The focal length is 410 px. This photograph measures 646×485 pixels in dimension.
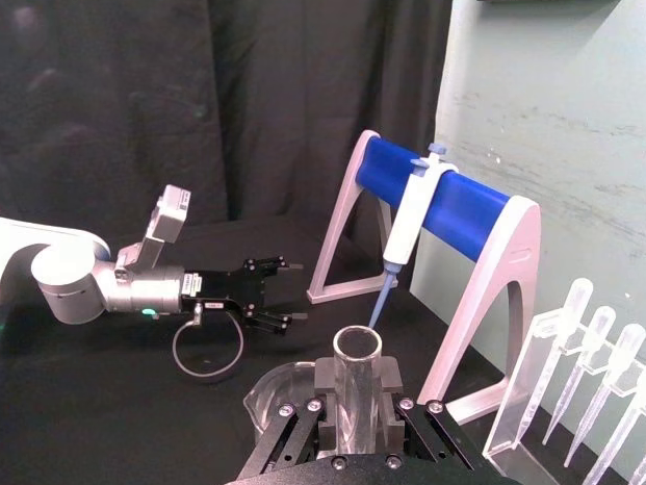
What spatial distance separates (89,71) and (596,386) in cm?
106.0

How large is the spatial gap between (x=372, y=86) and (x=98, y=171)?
0.584 m

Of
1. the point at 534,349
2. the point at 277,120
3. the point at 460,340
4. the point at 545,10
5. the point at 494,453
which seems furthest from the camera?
the point at 277,120

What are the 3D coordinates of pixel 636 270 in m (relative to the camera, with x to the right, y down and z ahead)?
(0.501, 0.044, 0.646)

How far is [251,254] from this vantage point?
0.805 metres

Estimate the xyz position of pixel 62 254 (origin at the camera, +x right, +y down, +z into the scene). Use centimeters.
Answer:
(-28.1, 1.3, 44.1)

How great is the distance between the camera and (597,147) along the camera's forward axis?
66.7cm

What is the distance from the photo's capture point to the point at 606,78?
63.5 centimetres

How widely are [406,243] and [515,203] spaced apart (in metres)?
0.130

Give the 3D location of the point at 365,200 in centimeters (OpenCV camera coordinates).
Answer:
(10.6, -10.5, 101.8)

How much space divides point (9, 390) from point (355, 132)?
2.493 feet

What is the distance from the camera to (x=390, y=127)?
3.018 ft

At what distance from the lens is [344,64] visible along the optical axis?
2.801ft

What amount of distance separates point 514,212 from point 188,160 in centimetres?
66.2

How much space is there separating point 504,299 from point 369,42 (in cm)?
62.5

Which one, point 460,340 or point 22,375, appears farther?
point 22,375

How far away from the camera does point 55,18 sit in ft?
2.134

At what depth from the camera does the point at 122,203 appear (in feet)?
2.698

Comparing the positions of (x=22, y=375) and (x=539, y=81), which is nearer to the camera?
(x=22, y=375)

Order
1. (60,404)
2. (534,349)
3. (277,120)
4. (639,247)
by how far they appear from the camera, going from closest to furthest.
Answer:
(534,349)
(60,404)
(639,247)
(277,120)

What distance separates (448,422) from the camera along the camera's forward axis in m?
0.132

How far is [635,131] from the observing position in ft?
2.016

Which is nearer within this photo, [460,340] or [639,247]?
[460,340]
